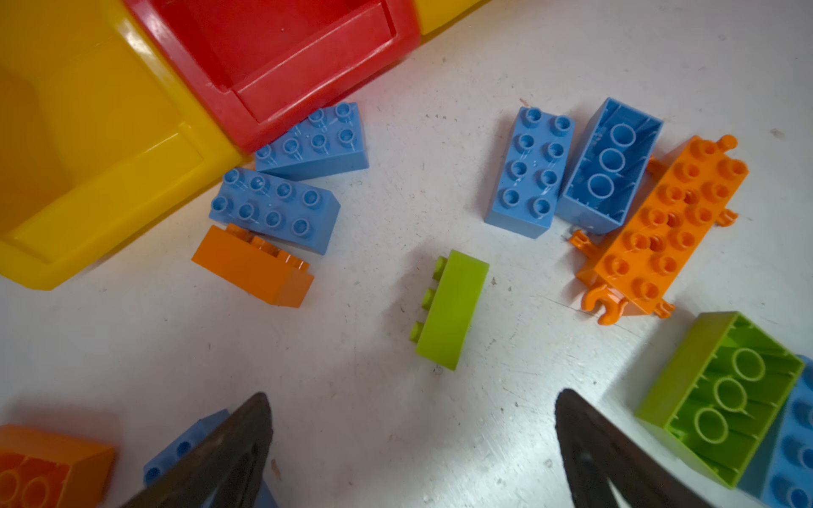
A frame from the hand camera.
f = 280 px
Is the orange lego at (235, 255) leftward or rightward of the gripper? left
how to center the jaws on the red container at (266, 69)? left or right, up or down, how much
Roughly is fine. left by 3 inches, up by 4 inches
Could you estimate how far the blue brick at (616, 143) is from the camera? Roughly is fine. 6 inches
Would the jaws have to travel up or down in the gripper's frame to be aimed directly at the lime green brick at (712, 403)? down
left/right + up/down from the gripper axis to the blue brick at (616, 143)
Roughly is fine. right by 4 inches, up by 3 inches
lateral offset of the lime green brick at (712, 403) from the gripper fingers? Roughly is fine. right by 5 inches
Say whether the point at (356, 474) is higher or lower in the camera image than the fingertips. lower
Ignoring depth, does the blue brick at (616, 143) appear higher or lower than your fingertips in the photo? higher
